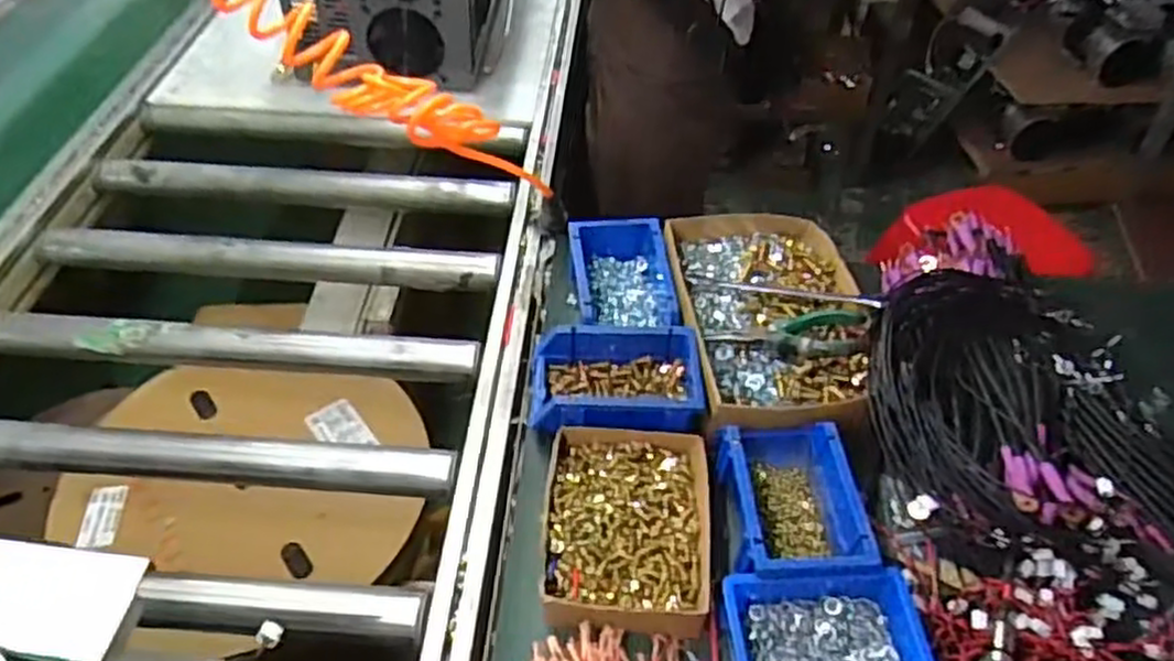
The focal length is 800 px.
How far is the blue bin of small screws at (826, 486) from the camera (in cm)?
69.7
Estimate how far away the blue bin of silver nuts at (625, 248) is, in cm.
88.0
